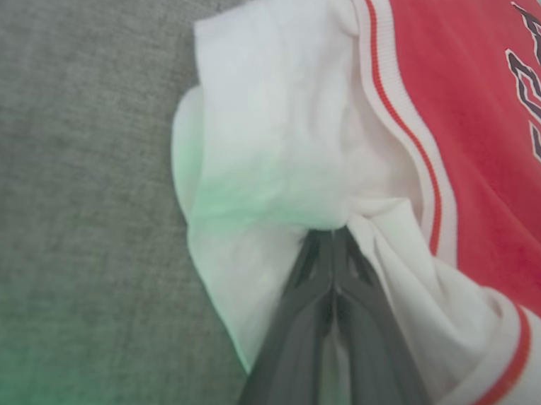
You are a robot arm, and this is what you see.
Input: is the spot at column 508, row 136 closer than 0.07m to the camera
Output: no
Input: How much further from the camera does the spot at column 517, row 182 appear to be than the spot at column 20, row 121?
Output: approx. 0.042m
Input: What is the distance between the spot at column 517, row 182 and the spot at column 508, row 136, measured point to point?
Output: approx. 0.017m
